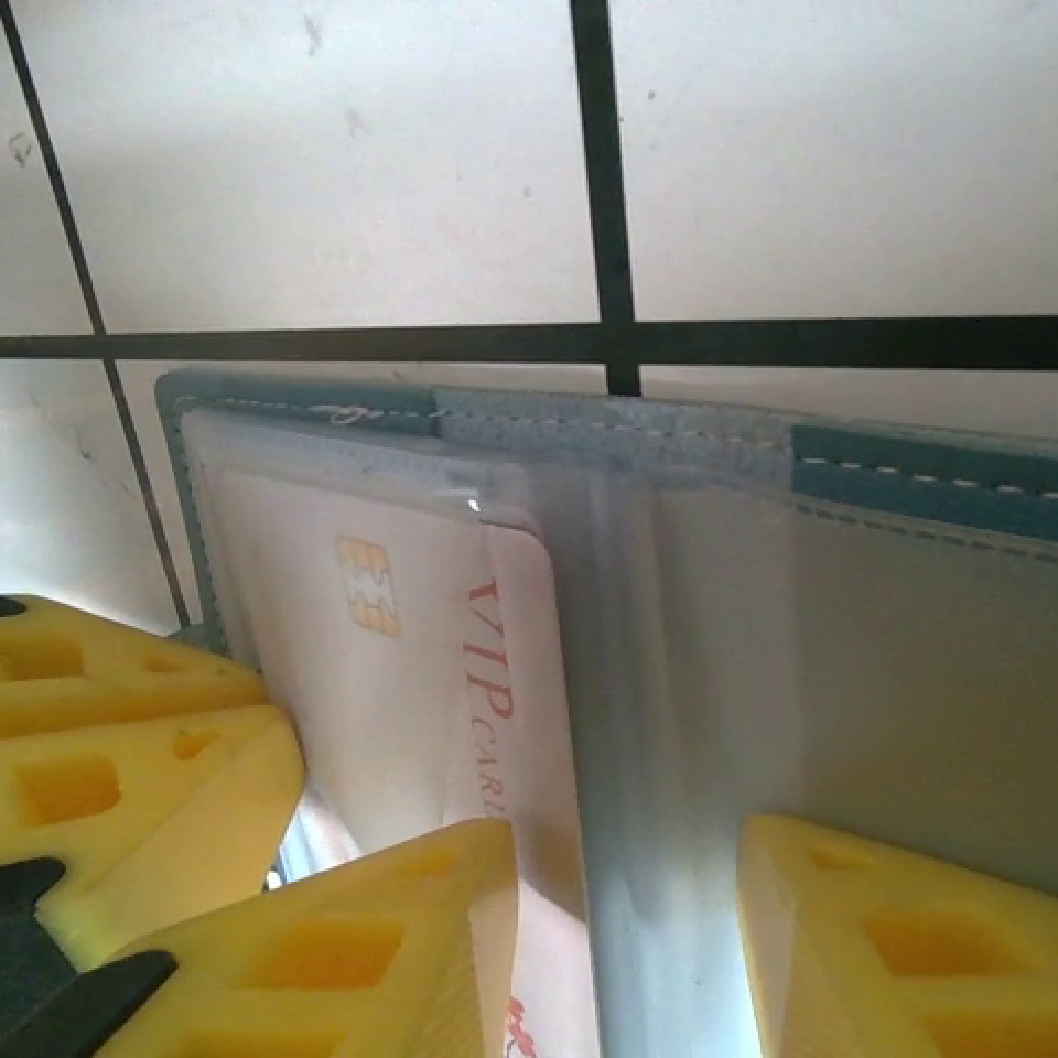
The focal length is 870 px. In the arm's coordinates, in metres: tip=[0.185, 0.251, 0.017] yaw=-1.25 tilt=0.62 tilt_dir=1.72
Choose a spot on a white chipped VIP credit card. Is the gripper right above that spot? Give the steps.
White chipped VIP credit card: pixel (351, 585)
Going straight down, the gripper lands at: (631, 859)
Error right in the picture ≈ -0.036 m
Error up in the picture ≈ 0.026 m
Picture right, in the arm's axes = (cos(yaw), sin(yaw)) = (cos(-1.25), sin(-1.25)) = (0.315, -0.949)
Picture up, in the arm's axes = (-sin(yaw), cos(yaw)) = (0.949, 0.315)
Move = error right · picture right + error up · picture up = -0.036 · (0.315, -0.949) + 0.026 · (0.949, 0.315) = (0.013, 0.042) m
Goal = tip + move = (0.185, 0.251) + (0.013, 0.042) = (0.198, 0.293) m
Distance to move = √(0.013² + 0.042²) = 0.044 m
Lined up (within 0.02 m)? 0.044 ≥ 0.02, so no
